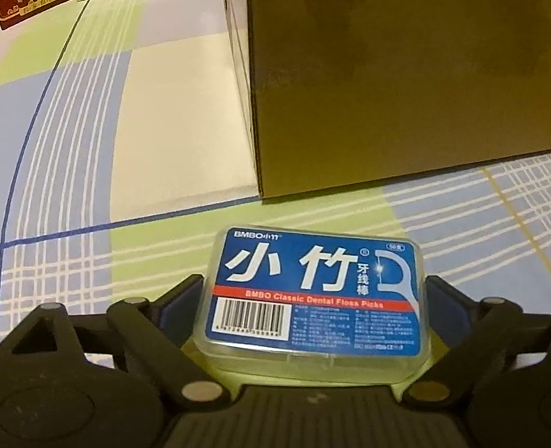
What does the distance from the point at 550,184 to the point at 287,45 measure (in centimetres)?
19.0

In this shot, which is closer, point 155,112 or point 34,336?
point 34,336

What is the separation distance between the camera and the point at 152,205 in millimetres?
196

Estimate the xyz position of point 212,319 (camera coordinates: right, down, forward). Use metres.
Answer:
(-0.022, 0.032, 0.128)

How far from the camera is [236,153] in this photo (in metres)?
0.21

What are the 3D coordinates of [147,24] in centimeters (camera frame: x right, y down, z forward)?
(-12.0, -17.4, 30.3)

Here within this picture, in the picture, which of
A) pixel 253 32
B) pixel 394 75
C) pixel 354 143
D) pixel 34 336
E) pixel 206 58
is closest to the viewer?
pixel 34 336

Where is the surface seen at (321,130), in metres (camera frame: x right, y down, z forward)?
(0.019, -0.039, 0.160)

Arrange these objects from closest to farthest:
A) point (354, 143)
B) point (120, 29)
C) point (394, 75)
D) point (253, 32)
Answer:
point (253, 32), point (394, 75), point (354, 143), point (120, 29)

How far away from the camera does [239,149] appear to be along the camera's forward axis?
21.7cm

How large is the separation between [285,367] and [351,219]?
0.09 meters

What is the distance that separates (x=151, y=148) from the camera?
0.22 m

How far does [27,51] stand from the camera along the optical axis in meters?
0.29

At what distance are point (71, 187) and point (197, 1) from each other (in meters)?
0.23

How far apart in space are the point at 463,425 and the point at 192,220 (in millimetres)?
160

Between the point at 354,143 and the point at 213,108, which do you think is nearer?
the point at 354,143

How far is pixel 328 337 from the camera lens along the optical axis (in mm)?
123

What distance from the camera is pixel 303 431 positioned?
0.06 m

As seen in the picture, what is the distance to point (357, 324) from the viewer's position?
12.5 centimetres

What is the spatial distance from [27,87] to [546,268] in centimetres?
38.4

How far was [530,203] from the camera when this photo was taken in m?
0.19

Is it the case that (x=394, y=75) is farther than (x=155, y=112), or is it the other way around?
(x=155, y=112)
